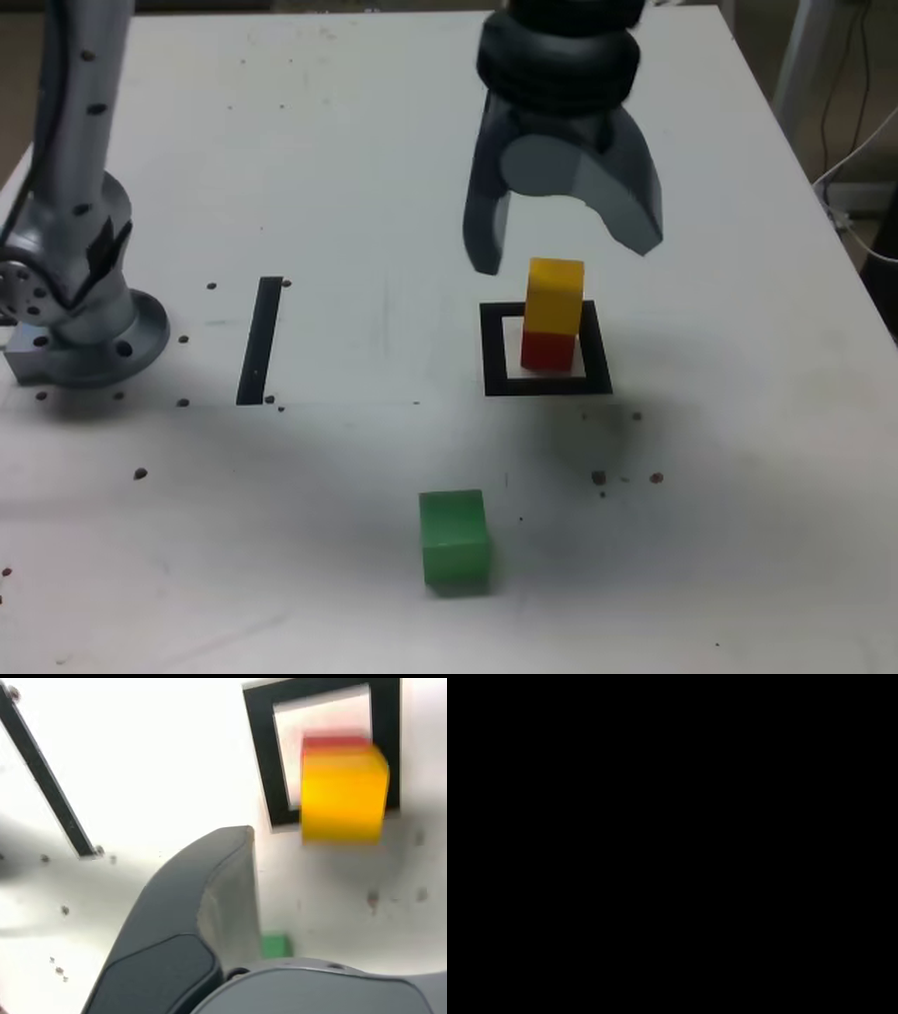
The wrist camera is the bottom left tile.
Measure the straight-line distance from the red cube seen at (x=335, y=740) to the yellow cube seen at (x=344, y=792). about 6.4 centimetres
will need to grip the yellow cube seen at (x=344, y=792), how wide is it about 4.3 centimetres
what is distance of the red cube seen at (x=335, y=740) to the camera about 21.4 centimetres
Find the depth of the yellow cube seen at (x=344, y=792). about 16.7 centimetres
